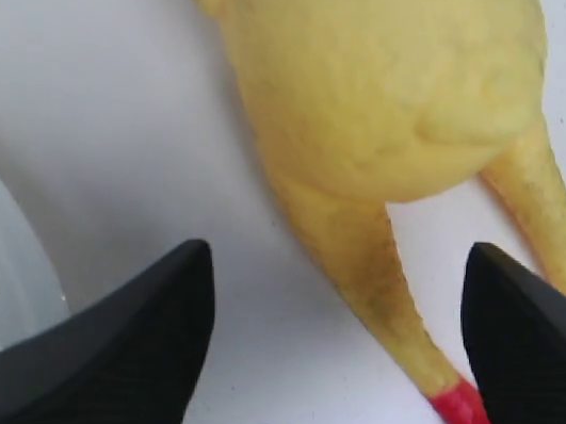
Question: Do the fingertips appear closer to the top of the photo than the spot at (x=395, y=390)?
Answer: yes

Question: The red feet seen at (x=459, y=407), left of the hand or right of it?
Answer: right

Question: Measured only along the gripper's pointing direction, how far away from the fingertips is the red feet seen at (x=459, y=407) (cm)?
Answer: 2.5 cm

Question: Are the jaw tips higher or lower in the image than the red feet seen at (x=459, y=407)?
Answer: higher

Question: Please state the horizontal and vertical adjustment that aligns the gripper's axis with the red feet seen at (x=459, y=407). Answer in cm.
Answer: right 3.8 cm, then down 5.5 cm

